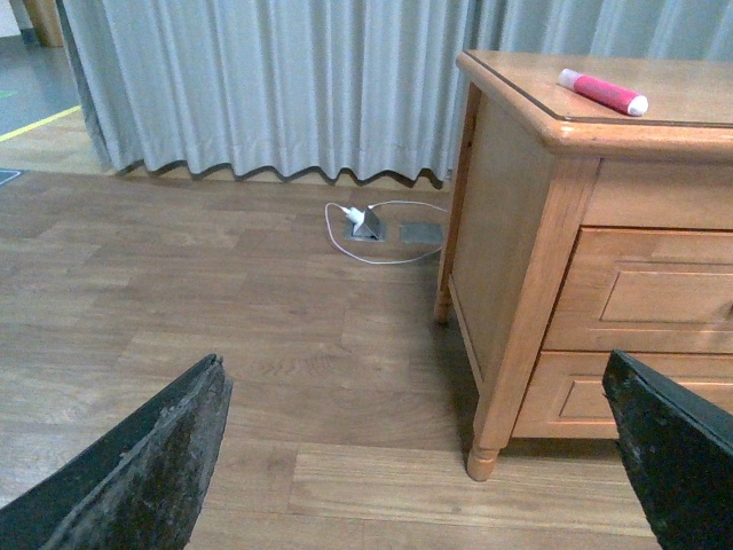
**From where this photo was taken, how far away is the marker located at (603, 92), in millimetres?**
401 millimetres, roughly.

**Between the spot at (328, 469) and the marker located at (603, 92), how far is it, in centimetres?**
About 58.9 centimetres.

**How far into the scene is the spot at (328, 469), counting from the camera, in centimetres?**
67.8 centimetres, roughly.

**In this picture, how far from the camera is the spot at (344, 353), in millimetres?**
Somewhere near 896 millimetres.

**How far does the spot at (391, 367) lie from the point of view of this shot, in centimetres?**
The camera is 86.8 centimetres from the spot at (391, 367).

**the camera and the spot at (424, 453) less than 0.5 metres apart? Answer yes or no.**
No

